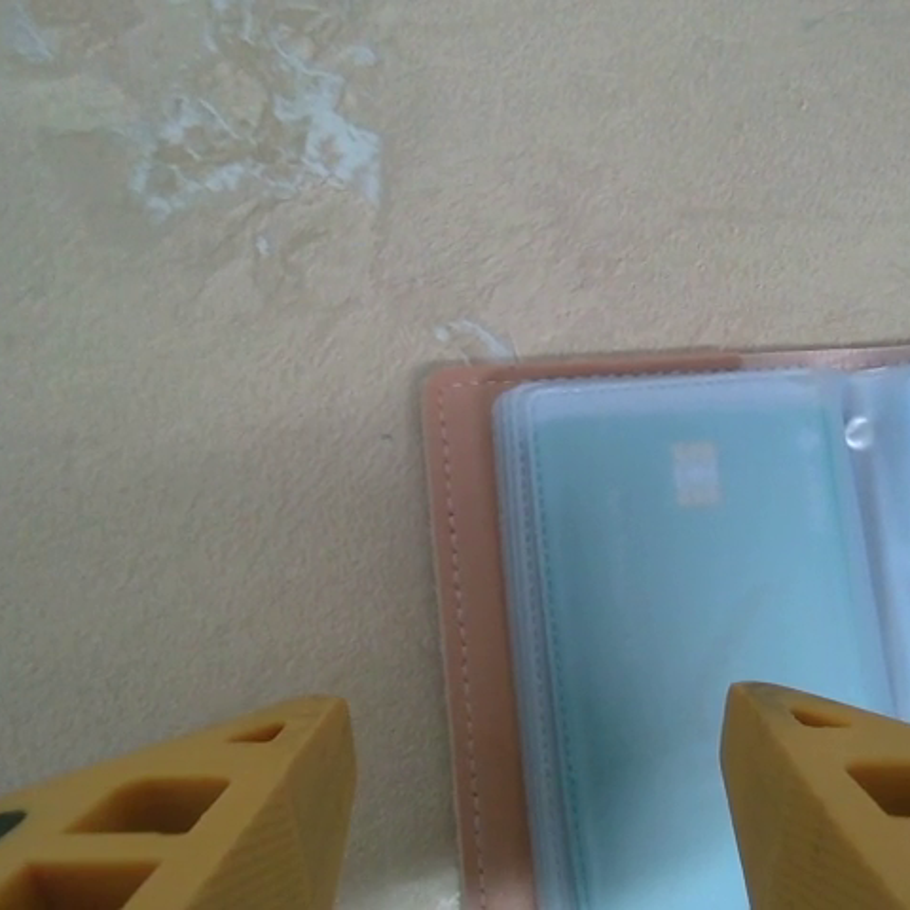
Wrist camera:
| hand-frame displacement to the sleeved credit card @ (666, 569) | 2.2 centimeters to the right, 0.1 centimeters up and 3.1 centimeters forward |
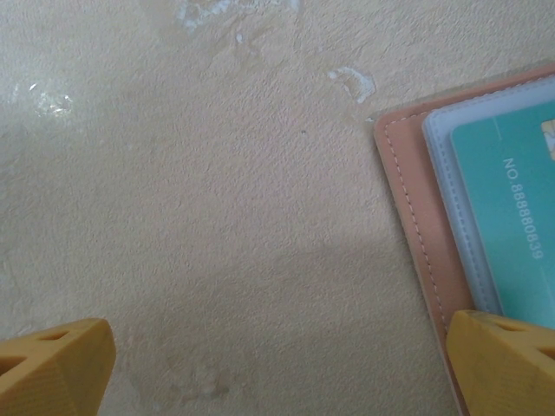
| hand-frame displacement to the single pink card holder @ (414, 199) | 4.1 centimeters to the right, 3.0 centimeters up and 2.1 centimeters forward |
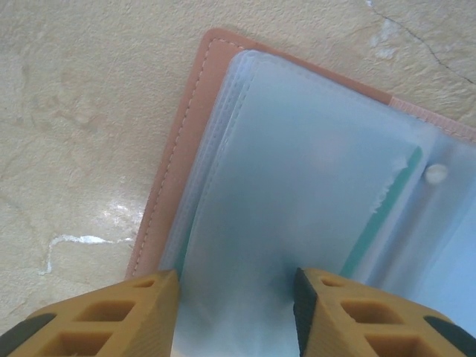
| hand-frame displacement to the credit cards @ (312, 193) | 2.1 centimeters to the right, 3.1 centimeters up and 0.4 centimeters forward |
